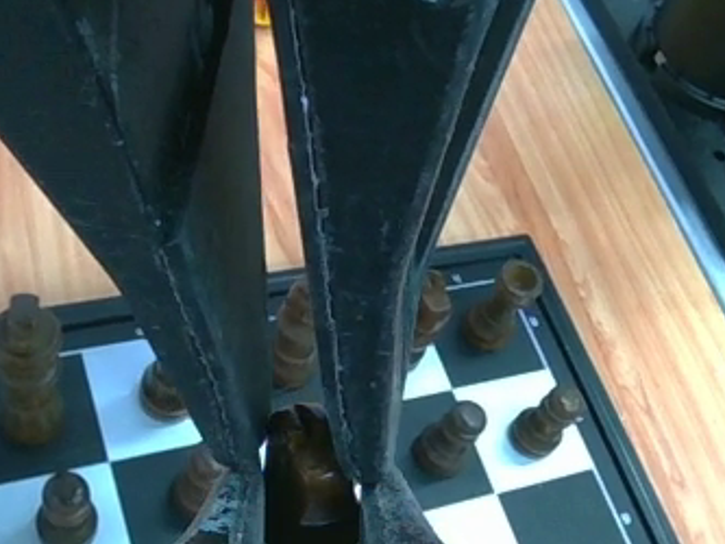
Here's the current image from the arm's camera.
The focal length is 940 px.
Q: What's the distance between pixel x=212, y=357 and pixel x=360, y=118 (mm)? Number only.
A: 40
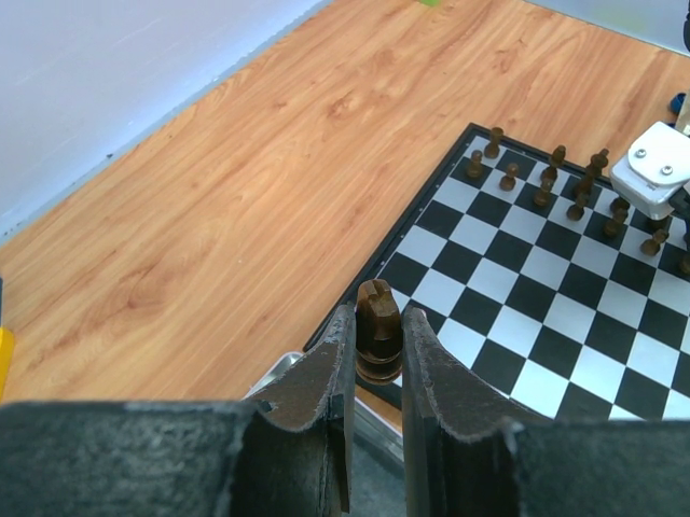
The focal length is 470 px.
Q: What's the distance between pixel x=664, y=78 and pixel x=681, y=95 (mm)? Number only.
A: 60
